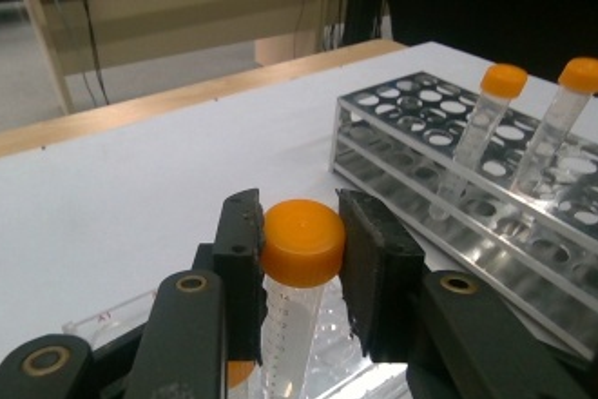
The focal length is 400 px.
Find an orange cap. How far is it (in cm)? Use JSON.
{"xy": [586, 75], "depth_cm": 21.3}
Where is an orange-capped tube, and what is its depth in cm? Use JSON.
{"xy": [303, 249], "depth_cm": 8.6}
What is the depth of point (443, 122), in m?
0.284
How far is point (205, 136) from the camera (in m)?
0.414
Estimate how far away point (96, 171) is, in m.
0.367
